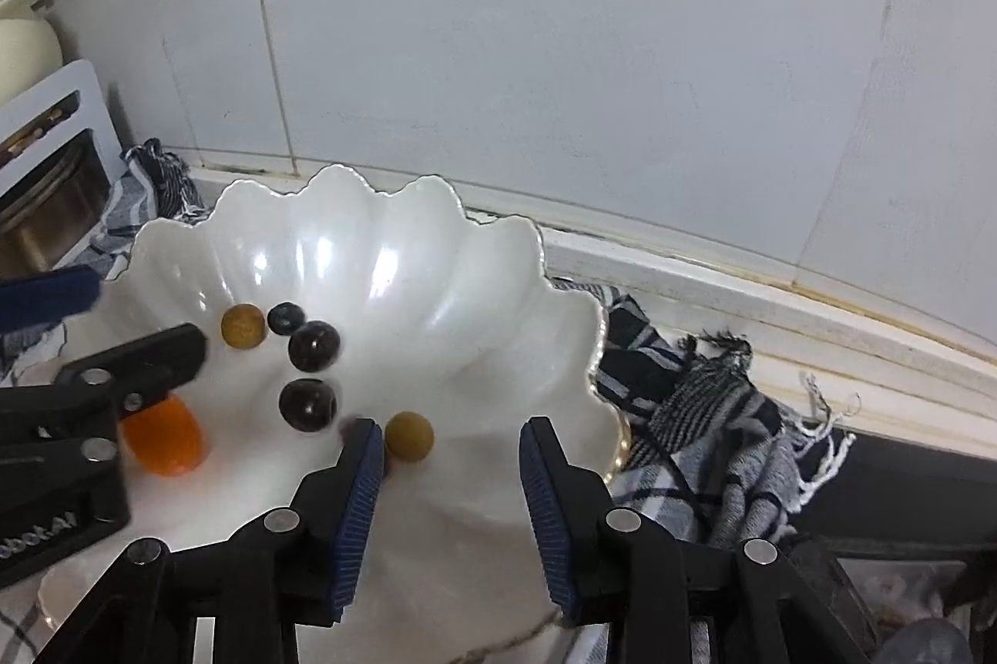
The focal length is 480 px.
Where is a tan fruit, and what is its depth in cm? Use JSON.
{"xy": [410, 436], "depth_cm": 20.6}
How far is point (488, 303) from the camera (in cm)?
24.9
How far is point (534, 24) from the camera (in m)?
0.199
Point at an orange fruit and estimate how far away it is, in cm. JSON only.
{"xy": [167, 440], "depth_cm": 18.7}
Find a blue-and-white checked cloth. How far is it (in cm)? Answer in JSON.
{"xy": [696, 427], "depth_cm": 19.5}
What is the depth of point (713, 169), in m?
0.214
